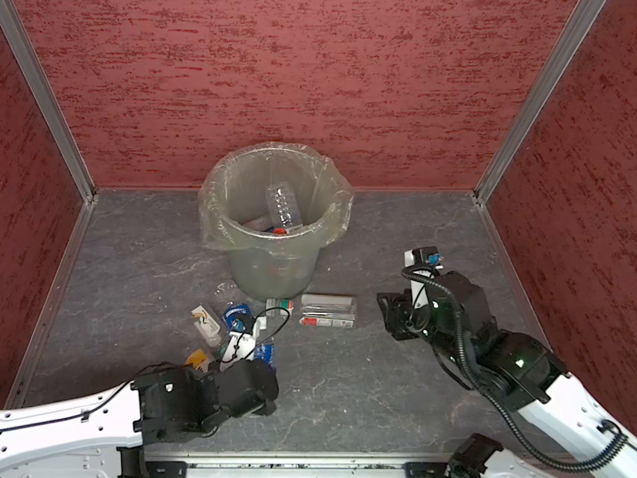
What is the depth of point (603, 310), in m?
0.83
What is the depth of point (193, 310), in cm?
92.4
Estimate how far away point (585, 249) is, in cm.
87.4
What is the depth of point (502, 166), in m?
1.17
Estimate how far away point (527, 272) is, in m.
1.07
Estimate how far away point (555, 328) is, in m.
0.97
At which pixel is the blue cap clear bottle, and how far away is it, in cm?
(282, 198), 99.9 cm
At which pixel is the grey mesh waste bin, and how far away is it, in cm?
(299, 203), 98.2 cm
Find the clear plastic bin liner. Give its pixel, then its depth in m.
(298, 203), 0.982 m
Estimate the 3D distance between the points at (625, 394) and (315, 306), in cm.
61.2
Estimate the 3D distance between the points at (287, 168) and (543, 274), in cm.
68.0
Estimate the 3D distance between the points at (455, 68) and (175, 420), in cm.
93.9
